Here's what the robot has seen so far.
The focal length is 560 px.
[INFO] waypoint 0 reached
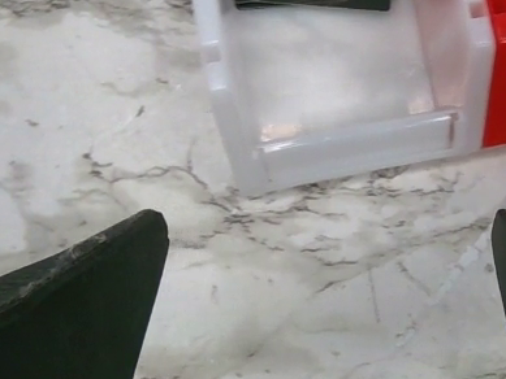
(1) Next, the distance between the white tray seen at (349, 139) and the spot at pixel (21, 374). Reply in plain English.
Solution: Just about 0.187 metres.
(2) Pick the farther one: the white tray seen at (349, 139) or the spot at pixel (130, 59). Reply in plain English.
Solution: The spot at pixel (130, 59) is further.
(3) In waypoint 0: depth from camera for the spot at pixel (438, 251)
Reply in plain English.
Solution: Approximately 0.294 metres.
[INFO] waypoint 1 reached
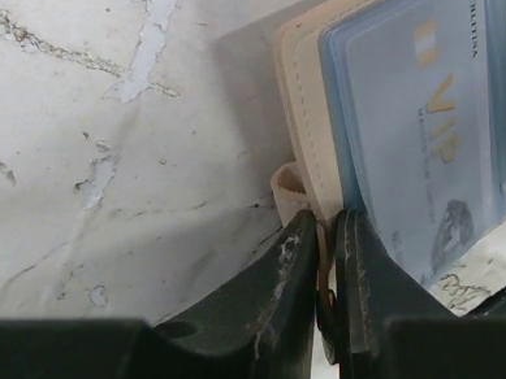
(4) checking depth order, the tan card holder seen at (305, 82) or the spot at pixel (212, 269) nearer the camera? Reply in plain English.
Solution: the tan card holder seen at (305, 82)
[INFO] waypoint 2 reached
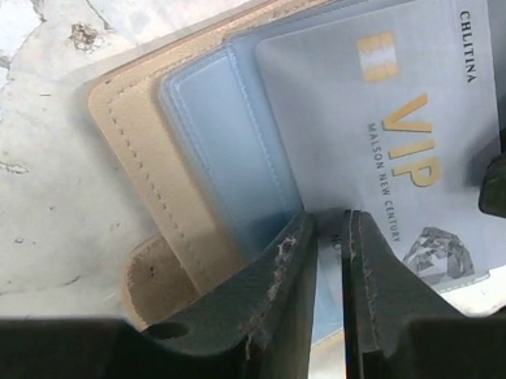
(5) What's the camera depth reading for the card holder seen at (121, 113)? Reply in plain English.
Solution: Approximately 0.128 metres.
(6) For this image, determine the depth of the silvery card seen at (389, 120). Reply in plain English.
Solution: Estimated at 0.138 metres.
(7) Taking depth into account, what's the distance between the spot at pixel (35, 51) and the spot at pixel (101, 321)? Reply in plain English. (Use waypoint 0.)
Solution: 0.238 metres or so.
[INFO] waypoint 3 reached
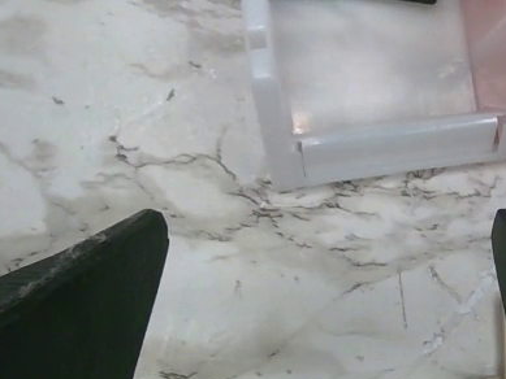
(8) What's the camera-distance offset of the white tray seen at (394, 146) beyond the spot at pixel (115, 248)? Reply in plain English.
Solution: 0.121 metres.
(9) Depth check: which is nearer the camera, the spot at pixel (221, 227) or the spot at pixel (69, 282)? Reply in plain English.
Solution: The spot at pixel (69, 282) is in front.
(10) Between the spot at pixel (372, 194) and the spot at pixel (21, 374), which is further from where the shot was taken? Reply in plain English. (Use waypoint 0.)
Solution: The spot at pixel (372, 194) is deeper.
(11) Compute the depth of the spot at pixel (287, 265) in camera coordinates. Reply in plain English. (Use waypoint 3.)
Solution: Close to 0.290 metres.
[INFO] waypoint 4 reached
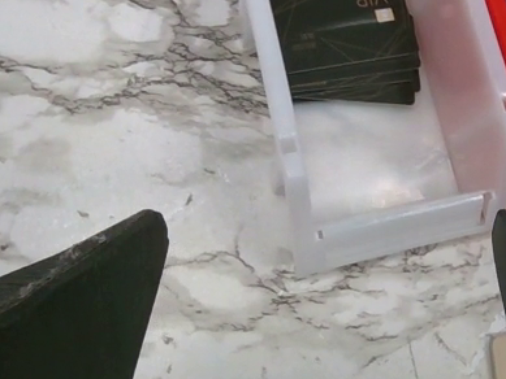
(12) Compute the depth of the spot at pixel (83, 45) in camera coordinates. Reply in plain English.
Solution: Maybe 0.344 metres.
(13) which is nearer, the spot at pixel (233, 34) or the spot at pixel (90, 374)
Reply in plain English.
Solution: The spot at pixel (90, 374) is closer.
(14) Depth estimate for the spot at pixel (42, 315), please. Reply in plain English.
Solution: It's 0.097 metres away.
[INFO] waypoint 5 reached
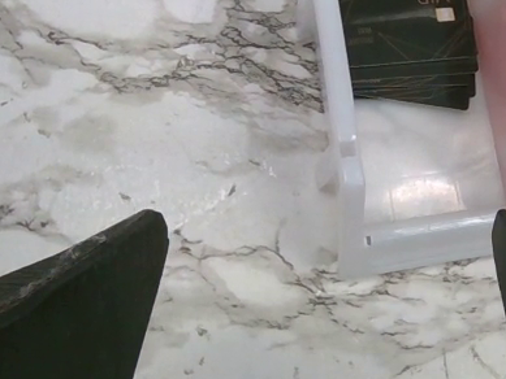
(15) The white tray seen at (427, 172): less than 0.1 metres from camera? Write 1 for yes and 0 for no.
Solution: 0
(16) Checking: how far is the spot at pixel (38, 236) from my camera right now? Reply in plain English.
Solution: Around 0.313 metres.
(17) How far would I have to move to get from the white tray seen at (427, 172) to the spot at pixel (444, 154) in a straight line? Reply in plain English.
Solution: ~0.015 metres
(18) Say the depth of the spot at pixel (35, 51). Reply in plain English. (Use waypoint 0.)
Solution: Maybe 0.317 metres.
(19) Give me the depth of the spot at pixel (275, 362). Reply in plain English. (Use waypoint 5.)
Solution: Estimated at 0.304 metres.
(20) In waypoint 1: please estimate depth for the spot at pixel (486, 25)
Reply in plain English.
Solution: 0.151 metres, roughly.
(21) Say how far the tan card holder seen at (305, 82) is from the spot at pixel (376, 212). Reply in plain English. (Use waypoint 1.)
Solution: Roughly 0.044 metres in a straight line.
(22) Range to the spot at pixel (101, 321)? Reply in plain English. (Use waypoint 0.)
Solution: 0.118 metres or so.
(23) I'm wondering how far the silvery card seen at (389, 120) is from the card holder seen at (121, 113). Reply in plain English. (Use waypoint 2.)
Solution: About 0.063 metres.
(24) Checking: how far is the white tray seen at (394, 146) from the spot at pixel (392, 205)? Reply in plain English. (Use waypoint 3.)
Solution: 0.049 metres or so.
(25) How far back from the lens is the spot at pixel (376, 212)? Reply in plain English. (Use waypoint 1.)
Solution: Depth: 0.155 metres.
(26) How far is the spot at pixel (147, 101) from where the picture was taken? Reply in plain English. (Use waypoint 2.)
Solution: It's about 0.128 metres away.
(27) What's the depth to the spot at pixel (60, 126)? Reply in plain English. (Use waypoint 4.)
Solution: That's 0.335 metres.
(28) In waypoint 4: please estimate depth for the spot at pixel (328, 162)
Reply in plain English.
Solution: That's 0.330 metres.
